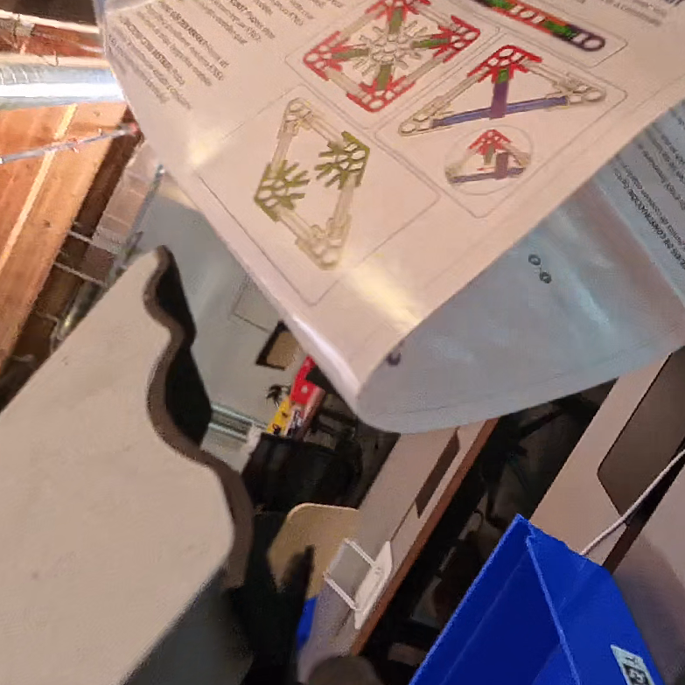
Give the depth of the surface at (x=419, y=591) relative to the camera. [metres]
Looks like 2.277 m.

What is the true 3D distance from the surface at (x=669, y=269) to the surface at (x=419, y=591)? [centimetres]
approx 221.1 cm

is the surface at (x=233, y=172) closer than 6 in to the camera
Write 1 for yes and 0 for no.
0

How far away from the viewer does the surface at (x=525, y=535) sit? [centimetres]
The depth is 59.2 cm.

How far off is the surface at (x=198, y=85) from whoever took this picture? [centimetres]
Close to 24.5 cm.

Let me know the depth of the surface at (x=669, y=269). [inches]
I'd estimate 8.8 in.

